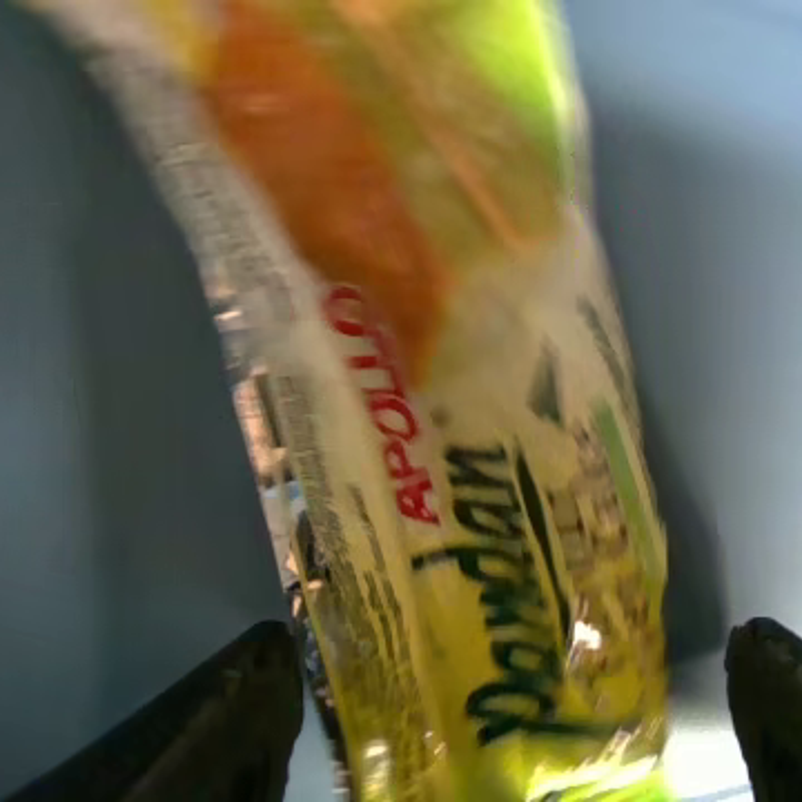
How far off are the gripper fingertips from the snack wrapper at (357, 125), in cm? Return JSON.
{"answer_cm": 7}
